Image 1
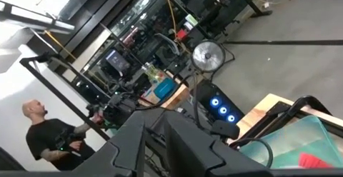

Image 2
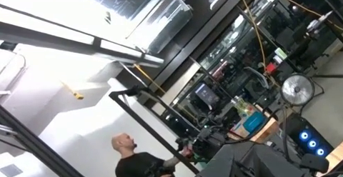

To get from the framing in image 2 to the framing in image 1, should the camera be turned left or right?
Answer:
Right
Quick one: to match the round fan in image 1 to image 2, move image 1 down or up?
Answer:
Down
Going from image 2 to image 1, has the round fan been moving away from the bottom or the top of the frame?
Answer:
The bottom
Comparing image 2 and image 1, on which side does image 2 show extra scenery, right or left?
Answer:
Left
